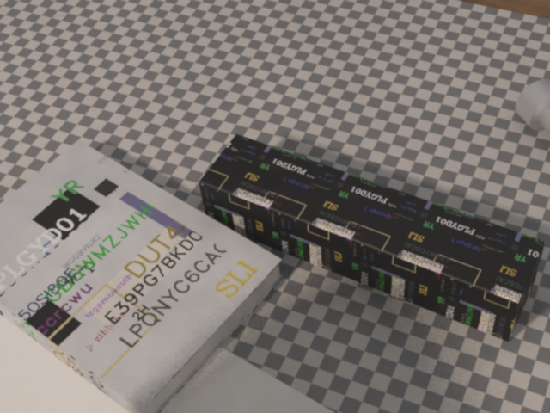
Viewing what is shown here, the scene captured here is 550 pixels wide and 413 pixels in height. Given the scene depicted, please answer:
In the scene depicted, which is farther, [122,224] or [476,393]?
[122,224]

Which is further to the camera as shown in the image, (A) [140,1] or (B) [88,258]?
(A) [140,1]

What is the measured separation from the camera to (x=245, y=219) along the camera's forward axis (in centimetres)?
53.5

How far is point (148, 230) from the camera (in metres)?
0.536

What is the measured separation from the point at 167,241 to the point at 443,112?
0.220 metres

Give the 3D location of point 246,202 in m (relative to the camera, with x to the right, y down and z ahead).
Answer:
(-0.017, -0.002, 0.520)

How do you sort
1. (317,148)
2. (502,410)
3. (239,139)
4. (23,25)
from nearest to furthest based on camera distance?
1. (502,410)
2. (239,139)
3. (317,148)
4. (23,25)

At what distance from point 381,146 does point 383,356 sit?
0.164 meters

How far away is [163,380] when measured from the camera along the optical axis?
1.531 ft

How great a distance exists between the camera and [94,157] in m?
0.580

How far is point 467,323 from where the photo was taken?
495mm

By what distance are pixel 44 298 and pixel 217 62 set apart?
24.4 centimetres

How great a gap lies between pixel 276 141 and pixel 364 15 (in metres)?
0.153

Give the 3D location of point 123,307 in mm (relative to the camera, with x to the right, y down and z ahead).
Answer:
(-88, 58, 499)

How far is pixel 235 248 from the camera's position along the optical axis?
52.2 cm

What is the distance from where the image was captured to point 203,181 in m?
0.529

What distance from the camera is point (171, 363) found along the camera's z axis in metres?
0.473
